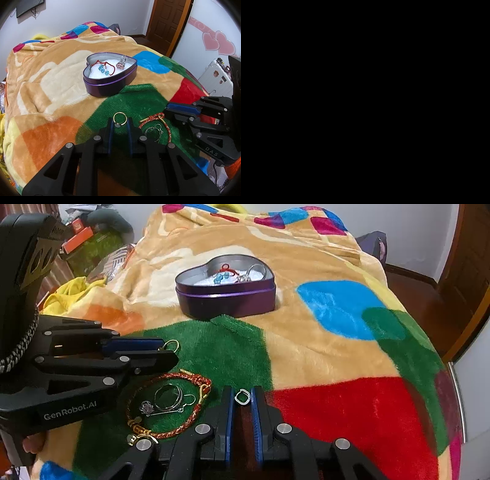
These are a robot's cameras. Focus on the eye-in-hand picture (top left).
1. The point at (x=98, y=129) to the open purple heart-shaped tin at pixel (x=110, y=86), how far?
The distance is about 6.3 centimetres.
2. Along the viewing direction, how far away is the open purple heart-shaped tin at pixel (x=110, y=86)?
Roughly 13.3 centimetres from the viewpoint.
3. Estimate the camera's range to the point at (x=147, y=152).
6.1 centimetres from the camera.
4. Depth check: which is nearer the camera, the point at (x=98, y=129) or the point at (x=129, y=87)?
Closer: the point at (x=98, y=129)
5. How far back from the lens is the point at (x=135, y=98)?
That's 14.6 centimetres.
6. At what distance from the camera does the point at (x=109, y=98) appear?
About 14.6 centimetres.
